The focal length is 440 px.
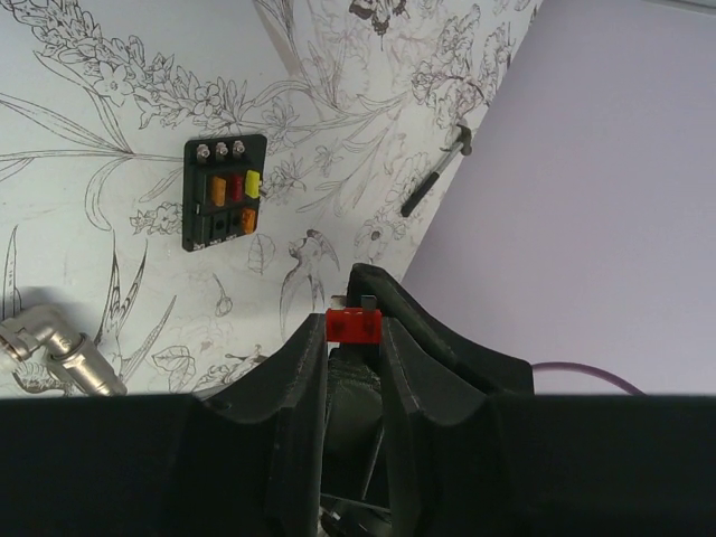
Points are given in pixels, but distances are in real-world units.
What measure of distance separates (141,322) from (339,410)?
8.97 inches

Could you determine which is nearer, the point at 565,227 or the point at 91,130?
the point at 91,130

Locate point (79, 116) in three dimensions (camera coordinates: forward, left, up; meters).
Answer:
(0.232, 0.149, 0.082)

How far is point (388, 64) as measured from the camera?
42.7 cm

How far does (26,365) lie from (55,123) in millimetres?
155

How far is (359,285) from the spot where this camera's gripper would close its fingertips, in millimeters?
27

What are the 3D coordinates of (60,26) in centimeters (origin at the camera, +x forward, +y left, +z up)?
(20.7, 14.2, 11.6)

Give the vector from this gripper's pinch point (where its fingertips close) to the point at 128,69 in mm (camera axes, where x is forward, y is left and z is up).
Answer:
(90, 121, 129)

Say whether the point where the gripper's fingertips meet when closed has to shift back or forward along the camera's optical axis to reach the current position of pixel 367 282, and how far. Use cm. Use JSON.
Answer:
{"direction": "forward", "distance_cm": 2.1}

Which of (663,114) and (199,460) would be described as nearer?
(199,460)

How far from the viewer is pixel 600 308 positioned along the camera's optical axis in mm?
637

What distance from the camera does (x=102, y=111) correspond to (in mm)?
239

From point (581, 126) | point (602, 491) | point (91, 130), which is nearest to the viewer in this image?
point (602, 491)

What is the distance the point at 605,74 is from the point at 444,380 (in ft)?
2.327

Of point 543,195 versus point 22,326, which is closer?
point 22,326

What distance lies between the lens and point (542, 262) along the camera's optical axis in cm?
67.1

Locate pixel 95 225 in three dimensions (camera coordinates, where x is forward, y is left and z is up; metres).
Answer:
(0.268, 0.162, 0.028)

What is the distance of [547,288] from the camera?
2.192 ft

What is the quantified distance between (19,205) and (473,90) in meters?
0.558

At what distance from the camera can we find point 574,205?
2.130 feet

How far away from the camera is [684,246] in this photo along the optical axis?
59.1 cm

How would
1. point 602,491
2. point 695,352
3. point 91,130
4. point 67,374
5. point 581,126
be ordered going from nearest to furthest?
point 602,491
point 91,130
point 67,374
point 695,352
point 581,126

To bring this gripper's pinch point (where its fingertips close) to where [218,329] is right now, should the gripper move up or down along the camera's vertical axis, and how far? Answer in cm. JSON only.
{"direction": "down", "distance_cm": 3.8}

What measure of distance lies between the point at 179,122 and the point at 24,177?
93 mm

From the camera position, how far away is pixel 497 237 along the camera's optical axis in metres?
0.699

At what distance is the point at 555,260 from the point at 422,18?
404mm

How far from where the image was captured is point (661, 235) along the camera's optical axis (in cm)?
60.2
